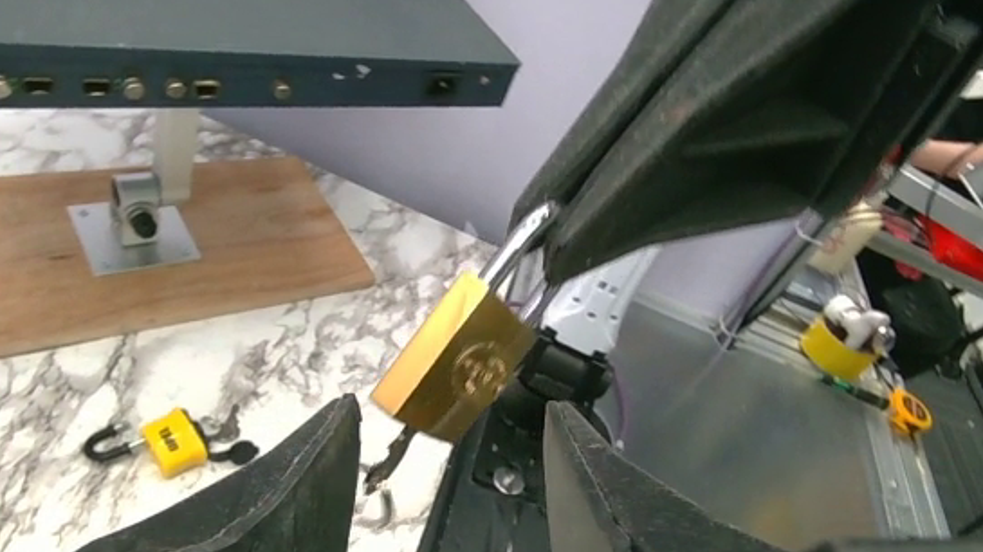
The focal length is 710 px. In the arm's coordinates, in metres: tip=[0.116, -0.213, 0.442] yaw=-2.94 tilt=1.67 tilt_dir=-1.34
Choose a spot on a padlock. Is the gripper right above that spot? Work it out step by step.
Padlock: at (448, 376)
Spot straight below the gripper: (452, 418)
Gap right in the picture ≈ -0.005 m
Gap up in the picture ≈ 0.000 m
Picture right, in the arm's axes = (cos(yaw), sin(yaw)) = (cos(-2.94), sin(-2.94)) = (-0.980, -0.200)
Picture up, in the arm's axes = (-sin(yaw), cos(yaw)) = (0.200, -0.980)
Move = gap right * picture right + gap up * picture up = -0.005 * (-0.980, -0.200) + 0.000 * (0.200, -0.980) = (0.005, 0.001) m
Goal = tip + move = (0.116, -0.213) + (0.005, 0.001) = (0.121, -0.212) m
Distance to move = sqrt(0.005^2 + 0.001^2) = 0.005 m
Lined up (within 0.02 m)? 0.005 < 0.02, so yes
